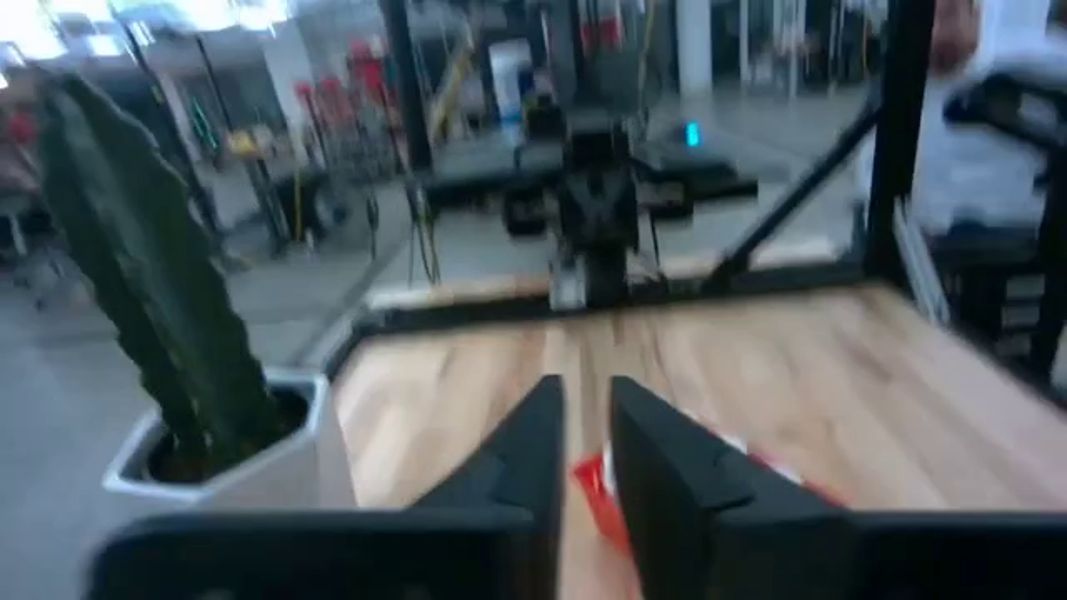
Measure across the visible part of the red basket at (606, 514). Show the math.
Real span ≈ 7.3 cm
Opposite edges: (585, 459), (617, 549)
Apparent span = √((617 − 585)² + (549 − 459)²) = 96 px
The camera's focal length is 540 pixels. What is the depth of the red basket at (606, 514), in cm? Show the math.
Depth = focal length × real span ÷ apparent span = 540 × 7.3 ÷ 96 = 41.1 cm
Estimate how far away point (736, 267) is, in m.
0.755
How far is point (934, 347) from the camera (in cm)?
59.0
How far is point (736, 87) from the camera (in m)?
4.974
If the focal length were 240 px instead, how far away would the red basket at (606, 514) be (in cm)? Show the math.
Depth = focal length × real span ÷ apparent span = 240 × 7.3 ÷ 96 = 18.2 cm
